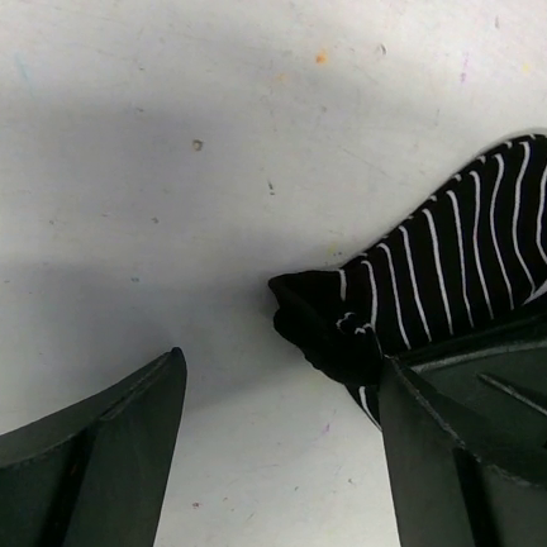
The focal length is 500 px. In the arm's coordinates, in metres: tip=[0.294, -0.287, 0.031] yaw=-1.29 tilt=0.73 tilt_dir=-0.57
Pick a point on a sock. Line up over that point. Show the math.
Sock: at (495, 231)
Going straight down, the gripper lands at: (249, 339)
Error right in the picture ≈ 0.106 m
Error up in the picture ≈ 0.024 m
Picture right, in the arm's axes = (cos(yaw), sin(yaw)) = (cos(-1.29), sin(-1.29)) = (0.277, -0.961)
Picture up, in the arm's axes = (-sin(yaw), cos(yaw)) = (0.961, 0.277)
Move = error right × picture right + error up × picture up = 0.106 × (0.277, -0.961) + 0.024 × (0.961, 0.277) = (0.052, -0.095) m
New position = tip + move = (0.294, -0.287) + (0.052, -0.095) = (0.346, -0.382) m
Length of the move = √(0.052² + (-0.095)²) = 0.108 m
Lined up to begin with (within 0.02 m)? 0.108 ≥ 0.02, so no
